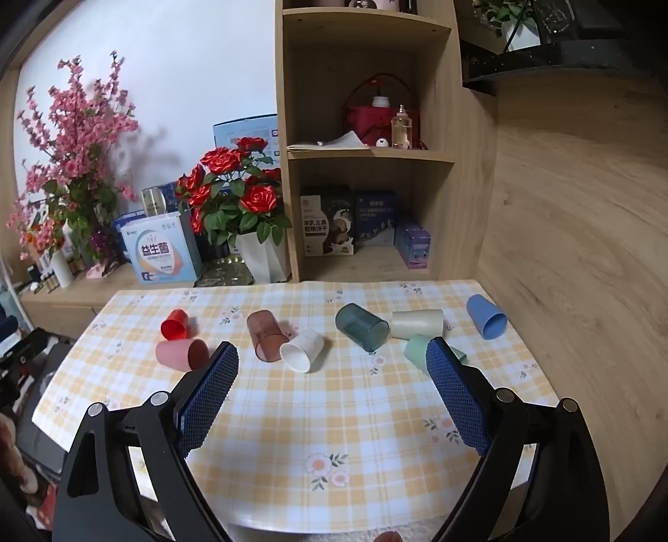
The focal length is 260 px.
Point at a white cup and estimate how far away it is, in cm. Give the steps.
Pixel: (300, 352)
Endpoints: (289, 341), (316, 358)
Span in pixels = sqrt((316 - 289)**2 + (358 - 341)**2) = 32 px
True span ~ 5.5 cm
Depth = focal length * true span / span in pixels = 260 * 5.5 / 32 = 44.7 cm
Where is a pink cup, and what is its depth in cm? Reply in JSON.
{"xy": [186, 354], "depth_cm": 40.0}
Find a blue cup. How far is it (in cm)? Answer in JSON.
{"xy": [490, 322], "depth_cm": 50.1}
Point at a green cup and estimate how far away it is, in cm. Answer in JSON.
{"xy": [416, 349], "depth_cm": 43.3}
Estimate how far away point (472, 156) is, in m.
0.532
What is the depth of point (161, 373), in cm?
43.0
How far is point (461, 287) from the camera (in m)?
0.673
